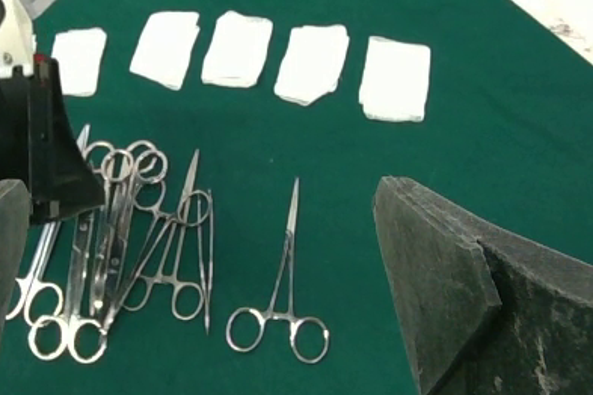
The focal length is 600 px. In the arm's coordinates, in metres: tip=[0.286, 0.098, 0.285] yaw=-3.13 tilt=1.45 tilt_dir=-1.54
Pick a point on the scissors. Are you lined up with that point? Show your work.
Scissors: pixel (270, 314)
Going straight down, the gripper lands at: (284, 369)
Error right in the picture ≈ -0.008 m
Error up in the picture ≈ 0.034 m
Picture right, in the arm's axes = (cos(yaw), sin(yaw)) = (cos(-3.13), sin(-3.13)) = (-1.000, -0.012)
Picture up, in the arm's axes = (-sin(yaw), cos(yaw)) = (0.012, -1.000)
Move = error right × picture right + error up × picture up = -0.008 × (-1.000, -0.012) + 0.034 × (0.012, -1.000) = (0.008, -0.034) m
Target = tip + move = (0.286, 0.098) + (0.008, -0.034) = (0.294, 0.064) m
Distance to move = √(0.008² + (-0.034)²) = 0.035 m
Lined up (within 0.02 m)? 0.035 ≥ 0.02, so no
